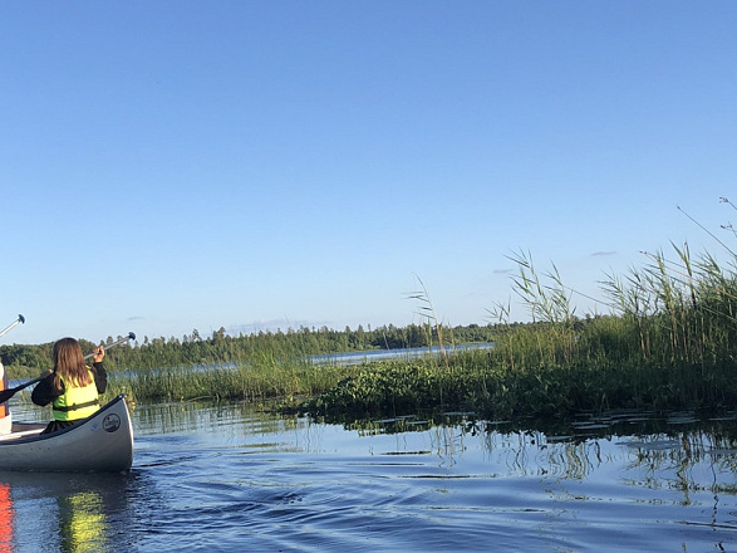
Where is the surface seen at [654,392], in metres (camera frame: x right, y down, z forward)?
(3.60, 1.47, 9.93)

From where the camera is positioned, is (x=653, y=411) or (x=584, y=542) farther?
(x=653, y=411)

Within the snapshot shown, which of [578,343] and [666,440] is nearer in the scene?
[666,440]

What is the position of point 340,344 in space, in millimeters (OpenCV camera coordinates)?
(-745, 1829, 20449)

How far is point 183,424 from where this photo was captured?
13.8 m

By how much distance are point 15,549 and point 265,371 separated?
1294cm

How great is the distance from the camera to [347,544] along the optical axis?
187 inches

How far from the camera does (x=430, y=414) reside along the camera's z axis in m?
12.1

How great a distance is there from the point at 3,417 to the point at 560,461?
27.6 feet

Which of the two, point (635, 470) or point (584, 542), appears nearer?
point (584, 542)

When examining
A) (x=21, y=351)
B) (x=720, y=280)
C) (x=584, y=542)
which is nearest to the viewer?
(x=584, y=542)

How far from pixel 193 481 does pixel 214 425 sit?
17.9ft

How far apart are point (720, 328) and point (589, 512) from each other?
6.67m

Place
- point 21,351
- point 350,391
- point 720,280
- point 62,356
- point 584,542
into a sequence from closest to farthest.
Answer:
point 584,542 → point 62,356 → point 720,280 → point 350,391 → point 21,351

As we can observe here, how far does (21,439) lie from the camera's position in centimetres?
923

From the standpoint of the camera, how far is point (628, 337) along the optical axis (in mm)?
13066

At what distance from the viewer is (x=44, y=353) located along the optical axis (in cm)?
2899

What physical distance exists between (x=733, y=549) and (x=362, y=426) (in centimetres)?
775

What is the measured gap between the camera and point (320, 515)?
222 inches

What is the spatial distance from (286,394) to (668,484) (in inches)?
517

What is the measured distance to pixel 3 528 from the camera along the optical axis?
6148mm

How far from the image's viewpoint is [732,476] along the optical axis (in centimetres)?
568

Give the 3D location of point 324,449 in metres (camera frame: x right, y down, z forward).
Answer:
(-0.54, 2.09, 9.27)
